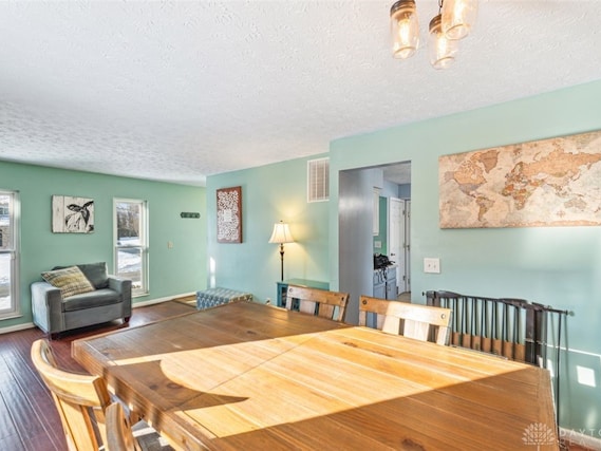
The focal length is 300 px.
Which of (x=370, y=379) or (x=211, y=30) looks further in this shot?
(x=211, y=30)

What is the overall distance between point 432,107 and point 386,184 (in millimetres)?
3570

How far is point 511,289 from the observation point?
86.7 inches

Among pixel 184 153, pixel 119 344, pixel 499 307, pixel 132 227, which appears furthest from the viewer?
pixel 132 227

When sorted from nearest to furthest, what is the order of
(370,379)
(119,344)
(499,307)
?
(370,379) → (119,344) → (499,307)

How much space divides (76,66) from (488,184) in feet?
9.42

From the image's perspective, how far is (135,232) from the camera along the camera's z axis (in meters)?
5.64

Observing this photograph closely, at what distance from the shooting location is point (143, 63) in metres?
1.72

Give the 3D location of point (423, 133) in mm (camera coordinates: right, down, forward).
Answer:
(1094, -821, 2635)

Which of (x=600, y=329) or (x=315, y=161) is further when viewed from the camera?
(x=315, y=161)

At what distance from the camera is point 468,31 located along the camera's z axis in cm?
95

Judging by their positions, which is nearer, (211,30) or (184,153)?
(211,30)

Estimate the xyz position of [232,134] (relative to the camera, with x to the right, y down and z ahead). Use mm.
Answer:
(-691, -929, 3027)

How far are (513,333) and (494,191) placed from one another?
1028mm

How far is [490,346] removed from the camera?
81.2 inches

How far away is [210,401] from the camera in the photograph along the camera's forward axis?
95 centimetres

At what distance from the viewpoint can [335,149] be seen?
3.26 metres

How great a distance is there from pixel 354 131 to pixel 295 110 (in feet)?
2.59

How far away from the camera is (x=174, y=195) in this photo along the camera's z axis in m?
6.11

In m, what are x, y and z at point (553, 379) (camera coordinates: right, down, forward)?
(1.73, 1.06, 2.01)

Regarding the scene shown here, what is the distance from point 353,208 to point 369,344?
2.36 meters

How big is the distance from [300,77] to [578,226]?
206cm

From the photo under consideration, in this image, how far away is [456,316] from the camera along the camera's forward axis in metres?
2.31
